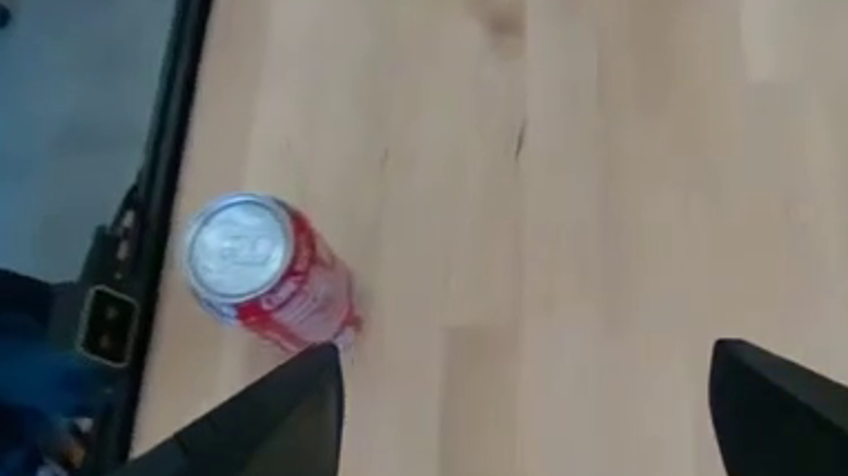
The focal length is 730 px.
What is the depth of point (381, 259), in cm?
45.5
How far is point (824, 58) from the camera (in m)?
0.460
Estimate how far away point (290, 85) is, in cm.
50.9
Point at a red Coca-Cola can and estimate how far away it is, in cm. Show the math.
Position in the image: (268, 276)
Edges: (249, 331), (303, 216)
Span in the image = sqrt((303 - 249)**2 + (331 - 216)**2) = 127 px
True span ~ 6.0 cm
Depth = focal length * true span / span in the image = 730 * 6.0 / 127 = 34.5 cm
